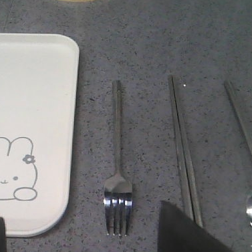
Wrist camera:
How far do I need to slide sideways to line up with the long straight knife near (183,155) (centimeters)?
9.5 cm to the right.
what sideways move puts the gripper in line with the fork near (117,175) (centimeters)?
3.2 cm to the right.
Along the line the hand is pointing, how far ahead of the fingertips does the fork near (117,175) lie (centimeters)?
17.2 cm.
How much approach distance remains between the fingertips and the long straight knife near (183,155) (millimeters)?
189 mm.
